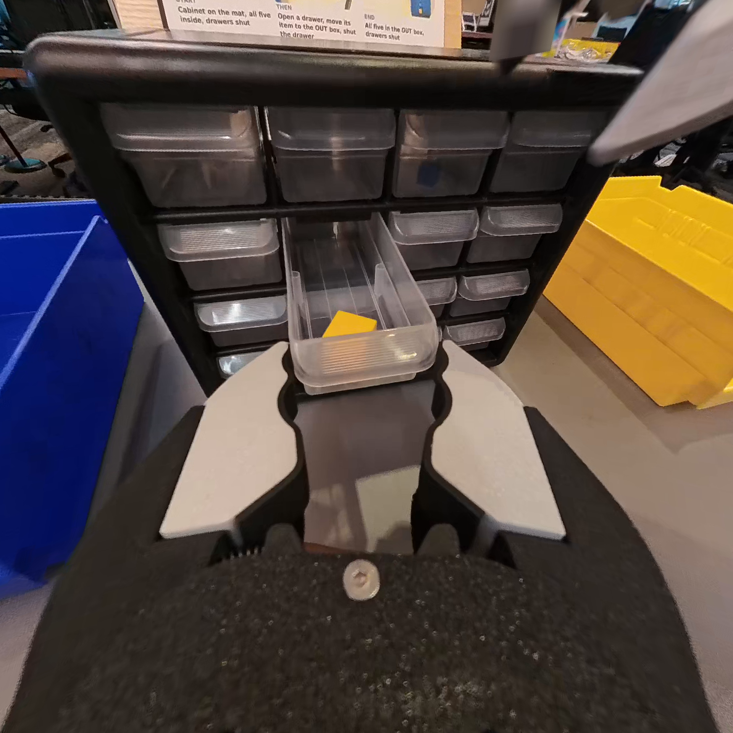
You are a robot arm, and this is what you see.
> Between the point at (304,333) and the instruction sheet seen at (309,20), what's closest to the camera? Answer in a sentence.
Of the point at (304,333) and the instruction sheet seen at (309,20), the shallower in depth is the point at (304,333).
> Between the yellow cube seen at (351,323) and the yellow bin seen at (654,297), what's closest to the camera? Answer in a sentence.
Of the yellow cube seen at (351,323) and the yellow bin seen at (654,297), the shallower in depth is the yellow cube.
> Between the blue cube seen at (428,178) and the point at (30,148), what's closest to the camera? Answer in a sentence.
Of the blue cube seen at (428,178) and the point at (30,148), the shallower in depth is the blue cube seen at (428,178).
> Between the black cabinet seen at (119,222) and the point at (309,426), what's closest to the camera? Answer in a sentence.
Of the black cabinet seen at (119,222) and the point at (309,426), the shallower in depth is the black cabinet seen at (119,222).
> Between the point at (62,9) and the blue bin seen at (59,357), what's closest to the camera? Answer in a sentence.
Of the point at (62,9) and the blue bin seen at (59,357), the shallower in depth is the blue bin seen at (59,357).
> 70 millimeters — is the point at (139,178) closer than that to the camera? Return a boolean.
False
